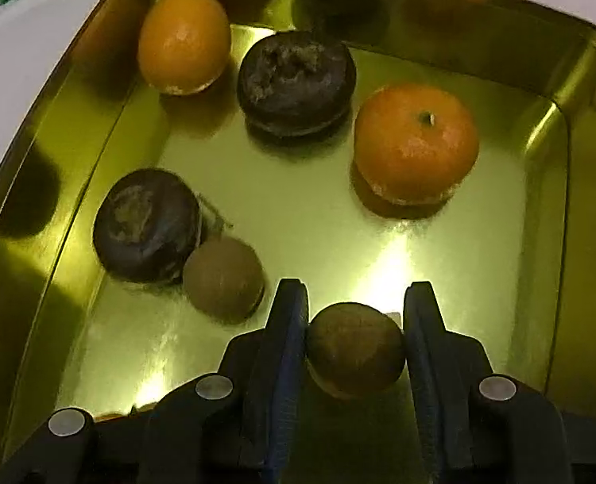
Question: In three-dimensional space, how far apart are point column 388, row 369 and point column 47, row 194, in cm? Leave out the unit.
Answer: 11.9

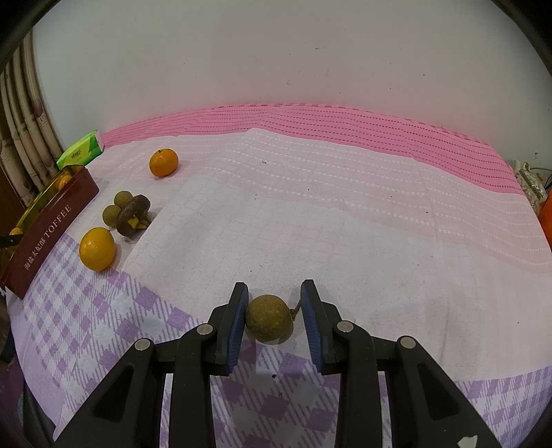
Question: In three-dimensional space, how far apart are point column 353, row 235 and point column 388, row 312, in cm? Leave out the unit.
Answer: 6.4

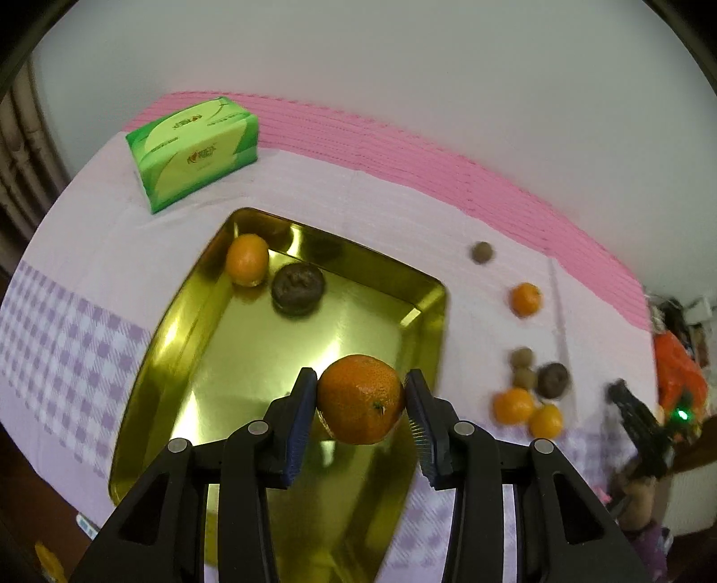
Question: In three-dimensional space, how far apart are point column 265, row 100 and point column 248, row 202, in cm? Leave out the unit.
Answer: 24.2

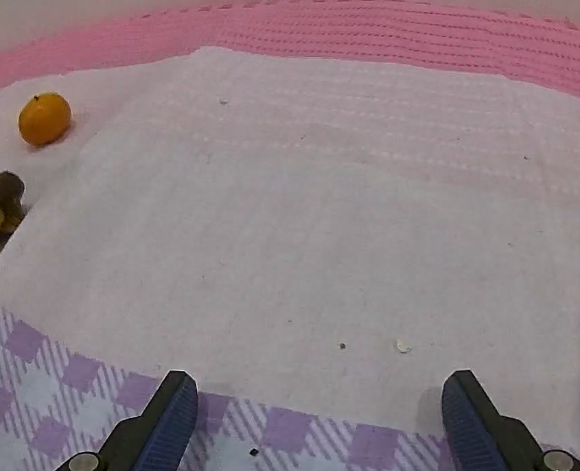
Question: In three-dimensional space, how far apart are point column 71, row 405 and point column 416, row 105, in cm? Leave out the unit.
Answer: 22.7

